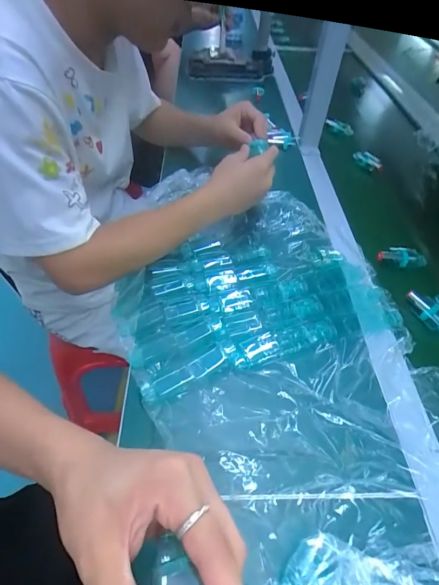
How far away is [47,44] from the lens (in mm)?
407

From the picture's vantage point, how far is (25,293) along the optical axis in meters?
0.652

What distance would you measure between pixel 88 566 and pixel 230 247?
0.440m

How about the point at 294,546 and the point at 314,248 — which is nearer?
the point at 294,546

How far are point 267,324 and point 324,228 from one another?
23.4 cm

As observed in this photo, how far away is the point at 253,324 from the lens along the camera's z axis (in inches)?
18.18

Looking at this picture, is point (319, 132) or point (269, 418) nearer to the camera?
point (269, 418)

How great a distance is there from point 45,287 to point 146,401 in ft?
1.171

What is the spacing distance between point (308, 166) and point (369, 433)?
64.7 centimetres

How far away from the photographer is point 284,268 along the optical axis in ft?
1.733

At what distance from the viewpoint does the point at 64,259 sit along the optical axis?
1.460ft

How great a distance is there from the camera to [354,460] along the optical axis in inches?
13.36

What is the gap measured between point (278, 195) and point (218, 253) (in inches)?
7.28

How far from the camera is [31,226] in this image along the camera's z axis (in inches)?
16.03

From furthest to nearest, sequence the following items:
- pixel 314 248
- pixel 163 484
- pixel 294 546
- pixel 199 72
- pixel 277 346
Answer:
pixel 199 72
pixel 314 248
pixel 277 346
pixel 294 546
pixel 163 484

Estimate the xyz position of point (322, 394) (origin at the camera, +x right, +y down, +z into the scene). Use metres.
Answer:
(0.114, 0.114, 0.394)

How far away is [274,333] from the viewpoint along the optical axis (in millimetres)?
451

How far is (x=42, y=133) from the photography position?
384 millimetres

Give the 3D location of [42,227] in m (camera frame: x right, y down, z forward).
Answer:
(-0.203, -0.075, 0.408)

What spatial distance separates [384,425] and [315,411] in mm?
69

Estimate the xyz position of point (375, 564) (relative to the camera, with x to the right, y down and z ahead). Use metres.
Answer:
(0.129, 0.225, 0.294)

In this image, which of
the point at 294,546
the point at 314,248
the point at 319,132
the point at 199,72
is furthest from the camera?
the point at 199,72

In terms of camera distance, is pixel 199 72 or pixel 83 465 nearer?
pixel 83 465
